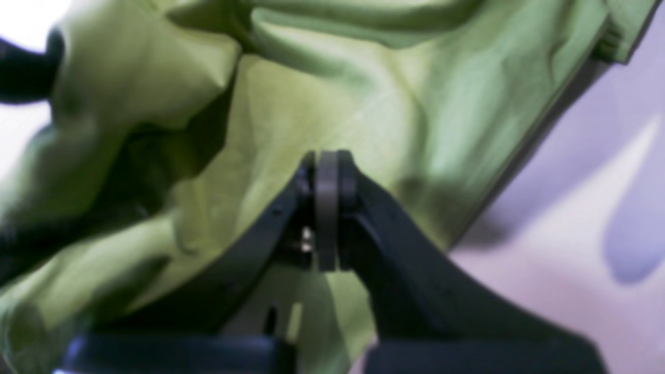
Tell me how far into the scene the surface at (x=110, y=202) sits, measured from the camera. In millimetres, please.
176 millimeters
Less than 70 millimeters from the camera: is that where the surface at (x=378, y=73) is? Write 1 for yes and 0 for no.
0
As seen in the photo, which lies farther from the camera: the surface at (x=388, y=224) or the surface at (x=522, y=226)?
the surface at (x=522, y=226)
Range to the surface at (x=221, y=127) in millimetres?
179 millimeters
Which of the two, the surface at (x=250, y=32) or the surface at (x=514, y=101), is further from the camera?
the surface at (x=250, y=32)
